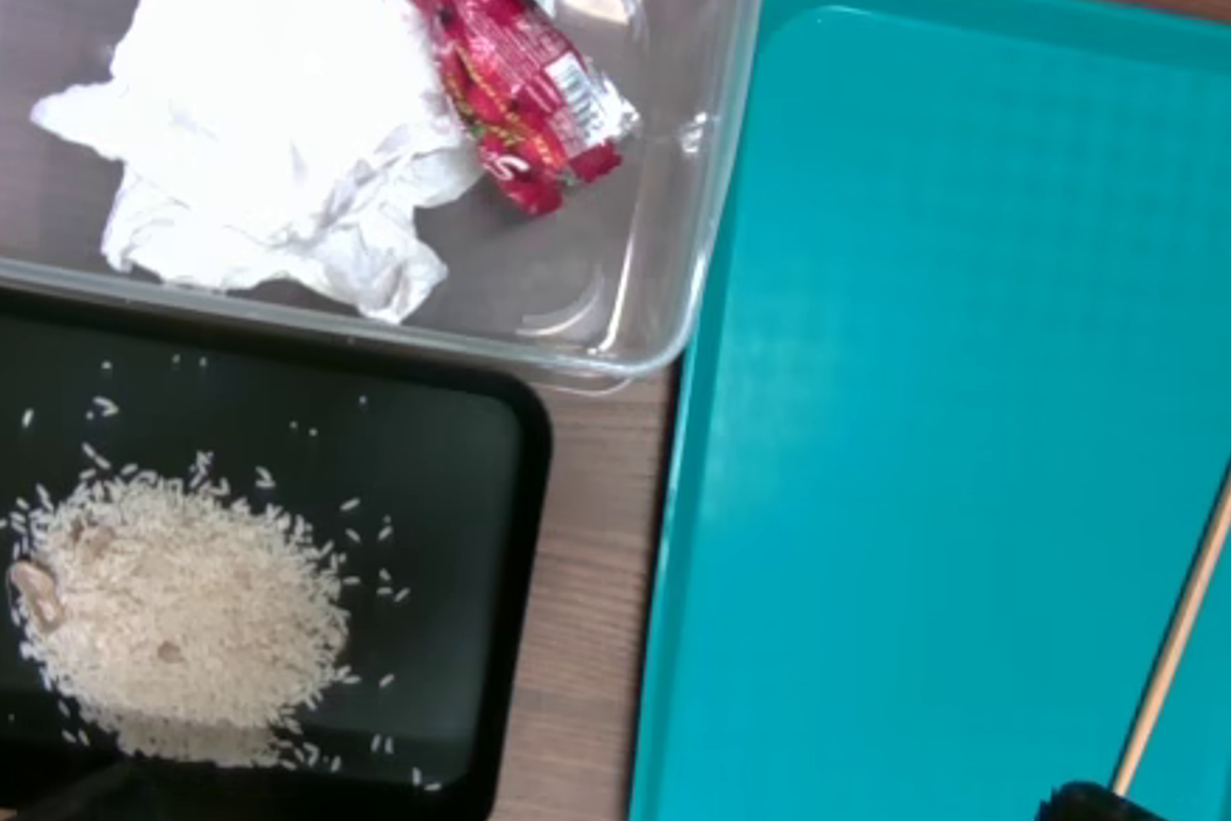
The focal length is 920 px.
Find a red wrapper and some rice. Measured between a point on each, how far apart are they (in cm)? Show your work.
Red wrapper: at (549, 113), depth: about 34.1 cm
Rice: at (192, 645), depth: about 36.9 cm
Offset in the image plane: about 25.1 cm
Depth offset = 36.9 - 34.1 = 2.8 cm
Total distance = sqrt(offset in the image plane^2 + depth offset^2) = sqrt(25.1^2 + 2.8^2) = 25.3 cm
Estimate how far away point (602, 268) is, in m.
0.372
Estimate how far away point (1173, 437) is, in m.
0.410
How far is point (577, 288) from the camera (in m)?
0.371
